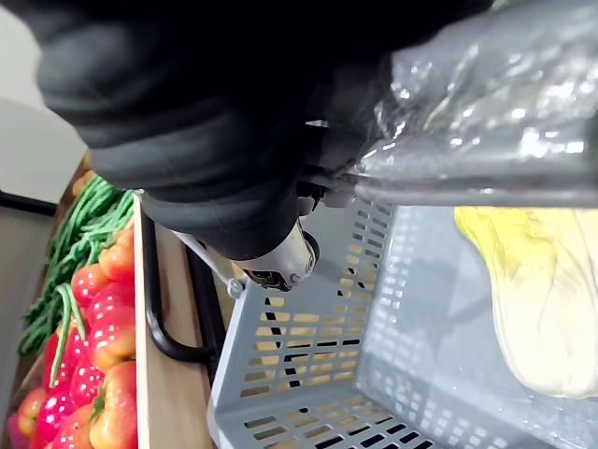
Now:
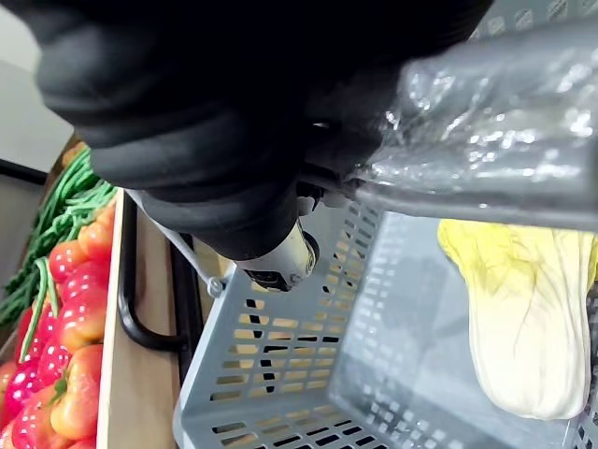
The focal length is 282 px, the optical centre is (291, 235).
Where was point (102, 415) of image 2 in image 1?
[141, 426]
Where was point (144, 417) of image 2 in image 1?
[181, 427]
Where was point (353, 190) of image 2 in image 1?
on the gripper
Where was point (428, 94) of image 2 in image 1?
moved
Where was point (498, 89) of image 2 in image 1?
moved
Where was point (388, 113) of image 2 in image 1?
moved
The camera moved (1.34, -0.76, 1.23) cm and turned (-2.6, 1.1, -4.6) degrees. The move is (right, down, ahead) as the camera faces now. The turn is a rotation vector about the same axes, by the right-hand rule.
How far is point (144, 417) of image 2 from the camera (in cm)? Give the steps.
Same point in image 1: (181, 427)
Lens distortion: small
With the camera's turn undone = (181, 427) rotated by (2.6, -1.1, 4.6) degrees = (164, 401)
Disparity in x = 164 − 144 = 20 px
Pixels from centre = 164 − 291 = -127 px
Depth = (focal length × move right − pixels from centre × move ahead) / disparity = (282 × 1.34 − (-127) × 1.23) / 20 = (377.88 − (-156.21)) / 20 = 534.09 / 20 = 26.7 cm
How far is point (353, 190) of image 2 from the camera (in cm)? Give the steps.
Same point in image 1: it moves with the camera, so can't triangulate
Depth by eye ≈ 6.6 cm
